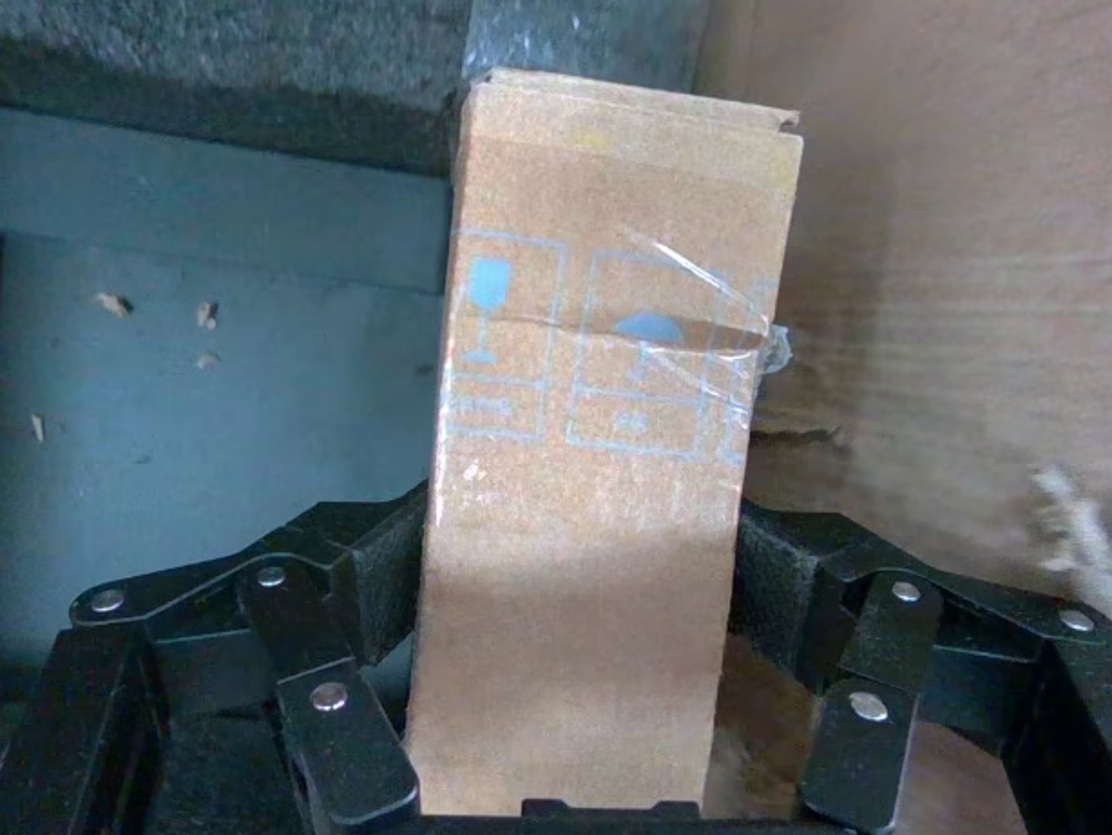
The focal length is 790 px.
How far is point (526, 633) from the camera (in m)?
0.128
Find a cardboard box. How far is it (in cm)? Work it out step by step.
Position in the image: (623, 182)
Opposite edges: (437, 437), (741, 475)
Apparent size = sqrt((741 - 437)**2 + (475 - 437)**2) = 306 px
Physical size ~ 4.9 cm
Distance = focal length * physical size / apparent size = 790 * 4.9 / 306 = 12.7 cm
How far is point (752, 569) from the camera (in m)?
0.131
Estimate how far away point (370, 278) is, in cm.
29.9
